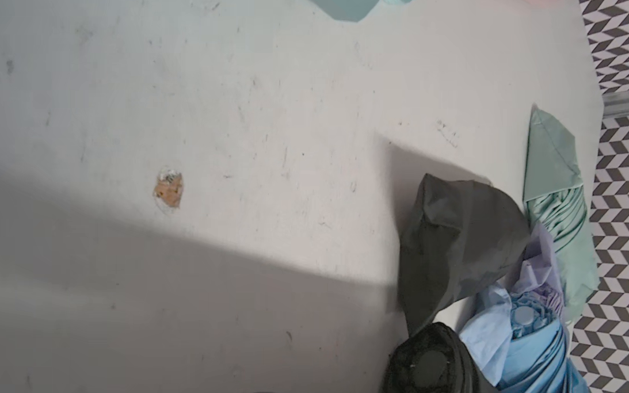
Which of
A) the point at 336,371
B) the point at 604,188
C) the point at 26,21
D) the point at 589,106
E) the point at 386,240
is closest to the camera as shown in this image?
the point at 26,21

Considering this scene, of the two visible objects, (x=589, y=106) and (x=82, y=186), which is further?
(x=589, y=106)

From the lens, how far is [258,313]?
154mm

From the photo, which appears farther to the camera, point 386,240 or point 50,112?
point 386,240

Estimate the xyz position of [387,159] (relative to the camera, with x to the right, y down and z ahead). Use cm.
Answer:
(4.1, -1.7, 22.9)

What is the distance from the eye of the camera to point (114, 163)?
0.381 ft

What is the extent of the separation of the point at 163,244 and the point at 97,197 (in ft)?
0.079

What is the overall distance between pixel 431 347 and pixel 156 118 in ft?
0.591

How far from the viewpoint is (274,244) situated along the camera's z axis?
162 mm

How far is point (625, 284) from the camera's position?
2.288 ft

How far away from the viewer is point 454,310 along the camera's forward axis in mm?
298

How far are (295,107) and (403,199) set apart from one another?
9.9cm

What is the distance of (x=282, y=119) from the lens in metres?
0.169

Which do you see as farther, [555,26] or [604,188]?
[604,188]

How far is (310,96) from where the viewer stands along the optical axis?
0.599ft

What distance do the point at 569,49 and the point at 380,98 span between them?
45.3cm

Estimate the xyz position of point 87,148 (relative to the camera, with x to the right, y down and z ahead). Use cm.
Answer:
(-6.4, -1.2, 11.1)

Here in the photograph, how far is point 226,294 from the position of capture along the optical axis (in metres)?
0.142

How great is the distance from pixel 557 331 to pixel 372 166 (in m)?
0.232

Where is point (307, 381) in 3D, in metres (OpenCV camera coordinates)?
(-0.003, 0.084, 0.174)

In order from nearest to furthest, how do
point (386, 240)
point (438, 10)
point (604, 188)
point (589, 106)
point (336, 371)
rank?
point (336, 371)
point (386, 240)
point (438, 10)
point (589, 106)
point (604, 188)

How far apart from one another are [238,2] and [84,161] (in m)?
0.081

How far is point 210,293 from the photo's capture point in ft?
0.451
